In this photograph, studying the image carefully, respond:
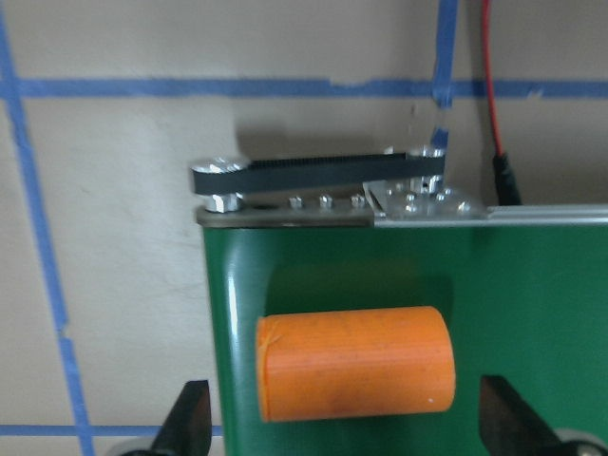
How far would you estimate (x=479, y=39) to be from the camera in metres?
0.238

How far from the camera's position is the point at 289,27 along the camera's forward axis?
23.5cm

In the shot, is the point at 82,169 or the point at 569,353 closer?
the point at 569,353

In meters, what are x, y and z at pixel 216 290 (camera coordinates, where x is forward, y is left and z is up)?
(0.210, 0.043, -0.029)

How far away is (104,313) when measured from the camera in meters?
0.291

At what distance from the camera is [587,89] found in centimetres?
24.8

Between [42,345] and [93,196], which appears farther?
[42,345]

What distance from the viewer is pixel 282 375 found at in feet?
0.605

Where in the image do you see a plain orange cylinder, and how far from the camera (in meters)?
(357, 360), 0.186 meters

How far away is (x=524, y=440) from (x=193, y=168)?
6.15 inches

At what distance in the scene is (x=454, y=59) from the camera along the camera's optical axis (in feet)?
0.791

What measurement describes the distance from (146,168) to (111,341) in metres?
0.124

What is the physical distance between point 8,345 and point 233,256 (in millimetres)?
206

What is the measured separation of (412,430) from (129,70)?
0.247 m

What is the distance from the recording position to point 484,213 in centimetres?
20.3

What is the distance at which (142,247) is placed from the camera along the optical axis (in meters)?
0.276

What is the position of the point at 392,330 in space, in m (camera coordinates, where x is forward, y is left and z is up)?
(0.192, -0.038, -0.044)

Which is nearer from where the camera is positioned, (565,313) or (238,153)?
(565,313)
